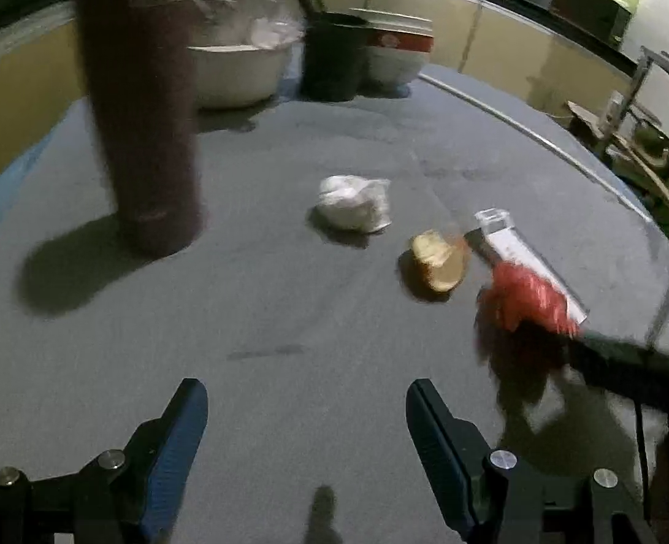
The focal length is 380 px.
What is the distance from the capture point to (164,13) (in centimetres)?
12.7

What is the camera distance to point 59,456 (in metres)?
0.138

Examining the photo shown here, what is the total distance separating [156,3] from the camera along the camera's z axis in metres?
0.120

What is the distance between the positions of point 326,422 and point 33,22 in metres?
0.566

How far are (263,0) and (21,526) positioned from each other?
1.340ft

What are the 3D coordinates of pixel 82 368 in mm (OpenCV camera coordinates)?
(-141, 54, 172)

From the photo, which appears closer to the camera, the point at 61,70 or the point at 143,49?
the point at 143,49

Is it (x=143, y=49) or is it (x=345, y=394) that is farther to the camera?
(x=345, y=394)

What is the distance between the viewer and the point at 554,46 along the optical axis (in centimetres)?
115.1

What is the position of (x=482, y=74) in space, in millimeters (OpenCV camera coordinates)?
(623, -812, 1315)

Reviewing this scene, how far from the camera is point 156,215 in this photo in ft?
0.698

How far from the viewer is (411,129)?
408mm

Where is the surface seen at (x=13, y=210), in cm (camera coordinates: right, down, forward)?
(-27.1, -5.7, 23.1)

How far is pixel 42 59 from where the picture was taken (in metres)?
0.327

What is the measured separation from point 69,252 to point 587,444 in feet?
1.279

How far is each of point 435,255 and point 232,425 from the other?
165 millimetres

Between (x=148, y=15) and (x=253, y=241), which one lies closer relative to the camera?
(x=148, y=15)

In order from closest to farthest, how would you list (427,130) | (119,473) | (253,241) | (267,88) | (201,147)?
(119,473)
(253,241)
(201,147)
(267,88)
(427,130)

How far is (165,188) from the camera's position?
20.4cm

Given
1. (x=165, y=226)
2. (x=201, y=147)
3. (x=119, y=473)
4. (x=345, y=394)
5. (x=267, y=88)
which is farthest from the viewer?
(x=267, y=88)

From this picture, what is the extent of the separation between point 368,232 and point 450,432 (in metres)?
0.207

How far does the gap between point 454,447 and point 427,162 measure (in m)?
0.329

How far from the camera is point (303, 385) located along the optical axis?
0.197 meters
